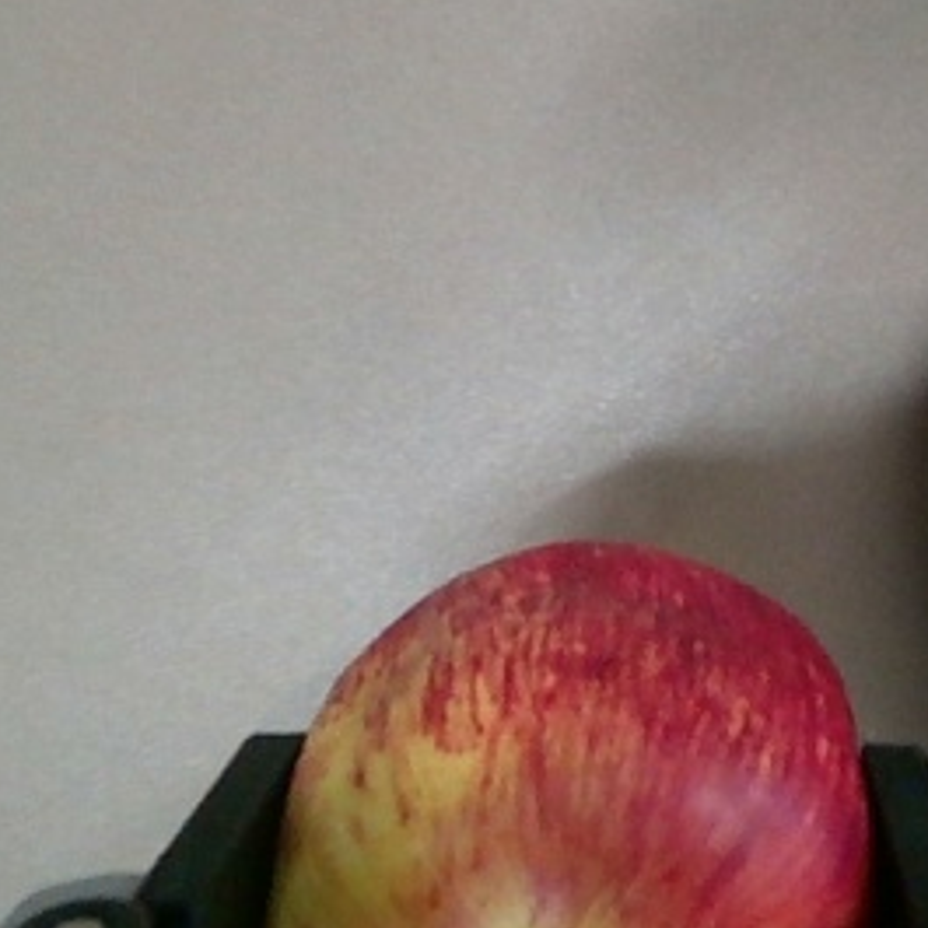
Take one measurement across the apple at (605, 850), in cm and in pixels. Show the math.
Real size: about 5.8 cm
Edge pixels: (281, 850), (870, 850)
Size in the image = 870 - 281 = 589 px
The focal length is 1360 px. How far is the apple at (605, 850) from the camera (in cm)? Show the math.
Depth = focal length * real size / size in the image = 1360 * 5.8 / 589 = 13.4 cm
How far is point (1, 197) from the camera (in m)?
0.227
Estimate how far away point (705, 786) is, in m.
0.128
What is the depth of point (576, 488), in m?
0.216
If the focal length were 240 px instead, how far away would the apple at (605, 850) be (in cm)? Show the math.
Depth = focal length * real size / size in the image = 240 * 5.8 / 589 = 2.4 cm
